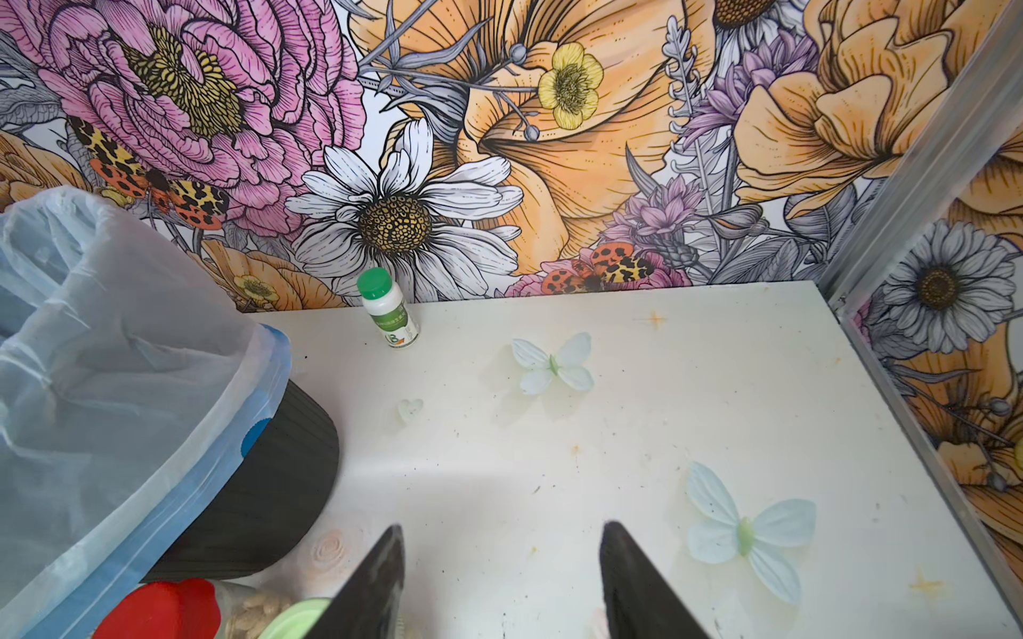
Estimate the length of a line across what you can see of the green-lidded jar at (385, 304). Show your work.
Physical span ≈ 10.9 cm
Edges: (364, 272), (411, 342)
Span in the image = √((411 − 364)² + (342 − 272)²) = 84 px
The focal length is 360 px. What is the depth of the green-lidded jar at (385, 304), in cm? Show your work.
Depth = focal length × physical span / span in the image = 360 × 10.9 / 84 = 46.7 cm
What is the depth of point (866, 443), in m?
0.348
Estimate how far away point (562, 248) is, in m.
0.478
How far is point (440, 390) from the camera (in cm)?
45.8
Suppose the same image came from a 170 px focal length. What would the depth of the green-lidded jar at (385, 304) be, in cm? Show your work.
Depth = focal length × physical span / span in the image = 170 × 10.9 / 84 = 22.1 cm
